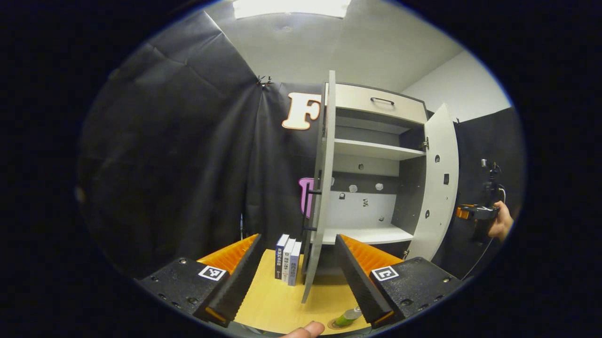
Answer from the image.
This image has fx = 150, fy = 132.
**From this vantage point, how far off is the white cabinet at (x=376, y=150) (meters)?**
0.593 m

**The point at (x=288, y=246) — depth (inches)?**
22.7 in

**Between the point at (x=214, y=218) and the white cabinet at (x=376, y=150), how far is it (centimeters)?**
80.2 cm

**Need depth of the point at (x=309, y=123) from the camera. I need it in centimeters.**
89.8 cm

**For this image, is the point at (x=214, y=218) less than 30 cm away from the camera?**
no

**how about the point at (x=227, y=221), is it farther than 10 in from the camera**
yes

